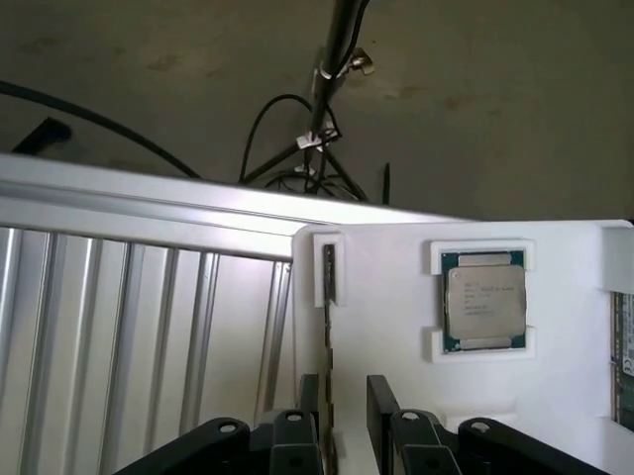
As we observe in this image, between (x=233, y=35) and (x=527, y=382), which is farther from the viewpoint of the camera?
(x=233, y=35)

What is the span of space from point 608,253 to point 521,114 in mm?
1103

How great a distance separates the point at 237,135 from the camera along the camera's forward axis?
1069 mm

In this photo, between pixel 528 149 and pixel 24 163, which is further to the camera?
pixel 528 149

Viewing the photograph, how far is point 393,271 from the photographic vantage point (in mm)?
213

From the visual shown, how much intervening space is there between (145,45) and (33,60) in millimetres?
293

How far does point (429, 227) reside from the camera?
0.705ft

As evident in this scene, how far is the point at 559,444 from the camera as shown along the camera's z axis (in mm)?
220

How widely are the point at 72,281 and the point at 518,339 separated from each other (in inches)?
9.48

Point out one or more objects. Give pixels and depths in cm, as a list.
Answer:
- ram [328, 286]: 18.7 cm
- bare floor [515, 99]: 114.6 cm
- processor [482, 301]: 20.2 cm
- white holder [565, 395]: 22.0 cm

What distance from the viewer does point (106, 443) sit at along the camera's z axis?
0.209 metres

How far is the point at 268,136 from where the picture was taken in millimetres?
1075

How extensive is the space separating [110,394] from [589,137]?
1.401 m

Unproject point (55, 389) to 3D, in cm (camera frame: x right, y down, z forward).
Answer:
(-14.0, 7.9, 20.7)

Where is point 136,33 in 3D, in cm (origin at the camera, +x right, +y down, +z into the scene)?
(-49.2, -57.3, 105.5)

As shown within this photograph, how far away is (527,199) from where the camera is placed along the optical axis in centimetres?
113.7

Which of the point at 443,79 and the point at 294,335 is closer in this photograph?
the point at 294,335

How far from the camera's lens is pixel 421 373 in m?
0.214
